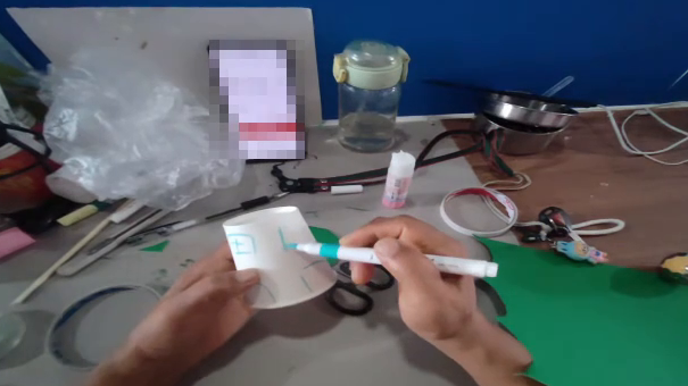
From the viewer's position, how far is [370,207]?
404 millimetres

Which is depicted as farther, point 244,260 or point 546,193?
point 546,193

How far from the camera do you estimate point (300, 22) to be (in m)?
0.387

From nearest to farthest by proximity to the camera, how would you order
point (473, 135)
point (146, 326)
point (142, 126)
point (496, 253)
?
point (146, 326)
point (142, 126)
point (496, 253)
point (473, 135)

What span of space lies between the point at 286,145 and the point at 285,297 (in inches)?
10.05

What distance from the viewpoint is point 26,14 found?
36.0 cm

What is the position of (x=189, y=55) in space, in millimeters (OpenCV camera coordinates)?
(-153, -184, 395)

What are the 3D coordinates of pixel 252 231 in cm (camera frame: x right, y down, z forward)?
(-5.7, 3.3, 23.7)

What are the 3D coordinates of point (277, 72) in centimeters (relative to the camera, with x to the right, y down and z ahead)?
(-7.2, -18.0, 43.0)

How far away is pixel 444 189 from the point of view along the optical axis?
42.3 cm

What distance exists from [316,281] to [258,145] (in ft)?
0.784

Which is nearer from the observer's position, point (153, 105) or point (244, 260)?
point (244, 260)

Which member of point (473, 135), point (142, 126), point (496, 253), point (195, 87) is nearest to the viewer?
point (142, 126)

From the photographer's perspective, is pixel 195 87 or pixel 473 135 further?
pixel 473 135

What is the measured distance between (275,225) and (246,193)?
0.645 ft

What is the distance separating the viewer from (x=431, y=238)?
205 millimetres

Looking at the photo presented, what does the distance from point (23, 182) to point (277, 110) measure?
258 mm

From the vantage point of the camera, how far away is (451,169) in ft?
1.486

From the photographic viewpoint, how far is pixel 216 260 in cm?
27.2

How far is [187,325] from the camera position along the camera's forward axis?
229 mm

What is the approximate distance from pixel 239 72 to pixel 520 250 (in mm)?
385

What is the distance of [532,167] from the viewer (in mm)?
455

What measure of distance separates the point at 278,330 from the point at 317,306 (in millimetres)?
40
